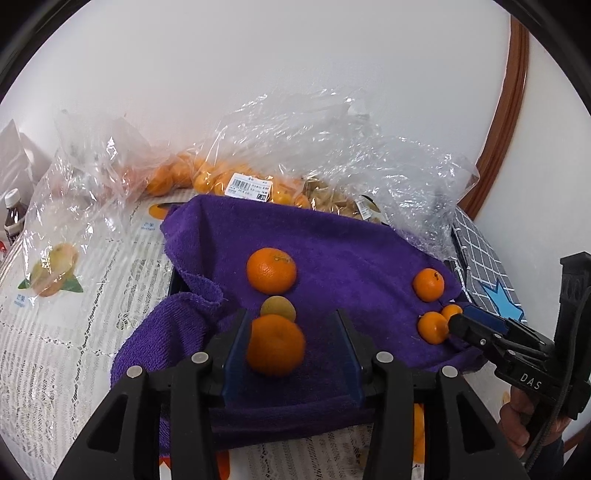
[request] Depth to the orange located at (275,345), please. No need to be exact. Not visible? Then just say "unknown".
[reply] The camera is 127 mm from the orange located at (275,345).
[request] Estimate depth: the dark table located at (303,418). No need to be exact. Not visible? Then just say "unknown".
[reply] unknown
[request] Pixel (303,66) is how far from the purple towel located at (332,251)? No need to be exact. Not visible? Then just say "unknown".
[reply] Around 314 mm.
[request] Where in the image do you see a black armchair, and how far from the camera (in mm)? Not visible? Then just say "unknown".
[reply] unknown
